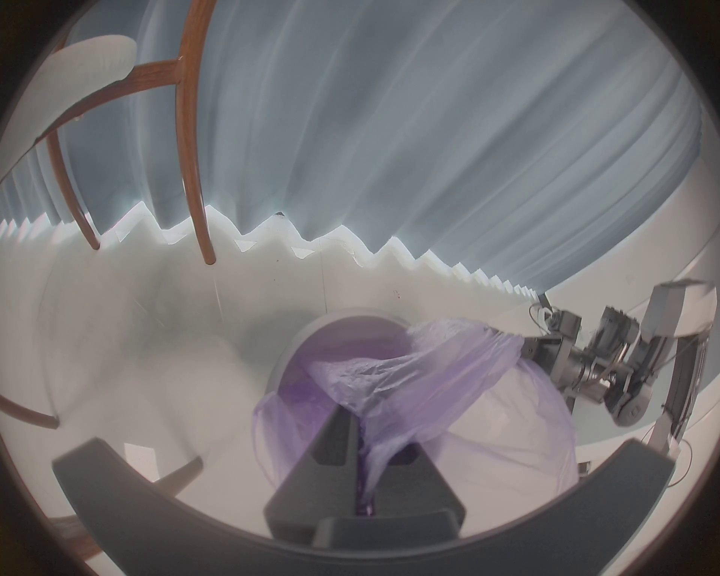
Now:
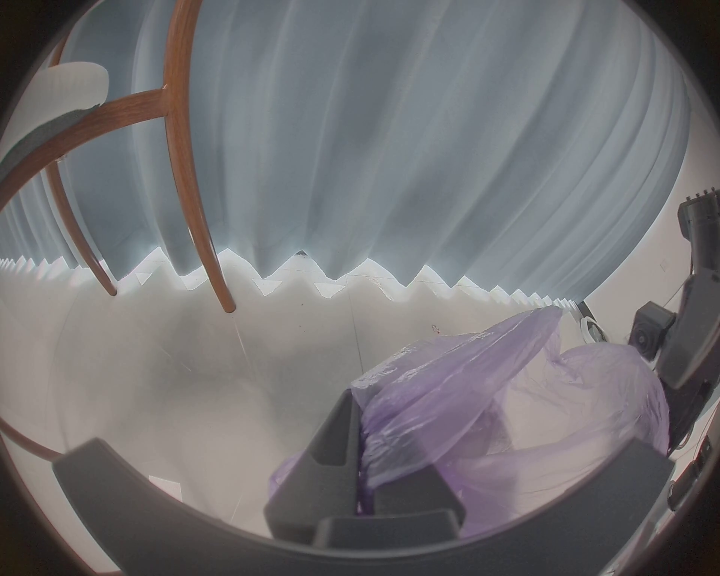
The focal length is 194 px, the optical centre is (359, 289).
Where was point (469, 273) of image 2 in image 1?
[434, 248]
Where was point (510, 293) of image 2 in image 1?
[471, 271]
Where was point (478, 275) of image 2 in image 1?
[442, 251]
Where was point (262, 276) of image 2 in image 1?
[242, 232]
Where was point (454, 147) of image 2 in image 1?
[432, 134]
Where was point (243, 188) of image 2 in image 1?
[232, 149]
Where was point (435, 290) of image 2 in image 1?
[401, 260]
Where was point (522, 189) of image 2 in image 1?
[492, 181]
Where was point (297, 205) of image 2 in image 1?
[281, 169]
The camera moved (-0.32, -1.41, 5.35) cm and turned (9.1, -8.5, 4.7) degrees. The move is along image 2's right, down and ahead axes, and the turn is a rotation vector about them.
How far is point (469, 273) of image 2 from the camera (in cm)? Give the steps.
In image 1: (434, 248)
Lens distortion: too large to triangulate
Estimated depth ≈ 70.1 cm
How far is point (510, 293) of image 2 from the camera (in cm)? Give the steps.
In image 1: (471, 271)
Lens distortion: too large to triangulate
Estimated depth ≈ 77.0 cm
